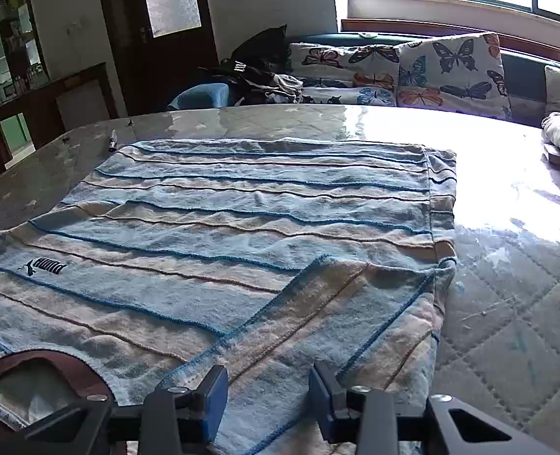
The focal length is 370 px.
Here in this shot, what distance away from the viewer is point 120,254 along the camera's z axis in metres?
0.306

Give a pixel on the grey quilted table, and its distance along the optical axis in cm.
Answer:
(554, 314), 19.4 cm

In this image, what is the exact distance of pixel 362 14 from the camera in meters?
2.507

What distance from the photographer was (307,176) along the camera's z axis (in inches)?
15.36

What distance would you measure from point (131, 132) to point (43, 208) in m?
0.285

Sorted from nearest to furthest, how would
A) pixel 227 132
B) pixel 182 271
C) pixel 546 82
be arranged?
pixel 182 271 → pixel 227 132 → pixel 546 82

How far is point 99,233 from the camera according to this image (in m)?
0.346

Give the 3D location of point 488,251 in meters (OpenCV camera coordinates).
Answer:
(0.165, 0.013, 0.257)

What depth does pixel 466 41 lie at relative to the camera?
161.3 centimetres

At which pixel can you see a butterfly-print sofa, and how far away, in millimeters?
(416, 72), 1762 millimeters

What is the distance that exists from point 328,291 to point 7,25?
4480 mm

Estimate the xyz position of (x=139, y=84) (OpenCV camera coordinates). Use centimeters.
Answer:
(-118.8, -128.4, 287.3)

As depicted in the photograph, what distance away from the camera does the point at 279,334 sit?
206 millimetres

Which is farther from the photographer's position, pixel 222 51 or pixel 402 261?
pixel 222 51

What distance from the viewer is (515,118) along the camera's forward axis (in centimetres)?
169.1

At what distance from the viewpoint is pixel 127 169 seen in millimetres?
478

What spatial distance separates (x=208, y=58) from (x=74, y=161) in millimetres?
2291

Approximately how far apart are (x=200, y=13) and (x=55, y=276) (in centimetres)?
261.4

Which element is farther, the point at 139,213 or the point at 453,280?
the point at 139,213
